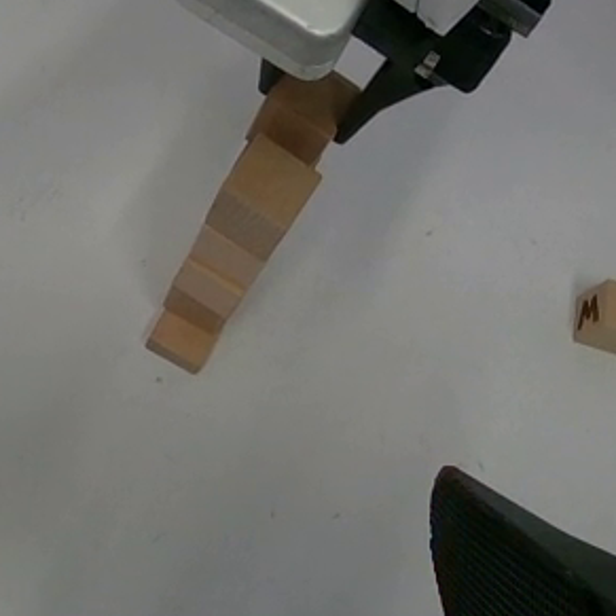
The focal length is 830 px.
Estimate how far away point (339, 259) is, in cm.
46.2
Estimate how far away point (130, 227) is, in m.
0.438
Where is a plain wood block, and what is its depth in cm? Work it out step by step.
Position in the image: (183, 343)
Endpoints: (155, 327), (208, 353)
Size in the image = sqrt((208 - 155)^2 + (353 - 327)^2) = 59 px
Actual size: about 2.9 cm
Distance = focal length * actual size / size in the image = 830 * 2.9 / 59 = 40.8 cm
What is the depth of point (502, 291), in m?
0.481
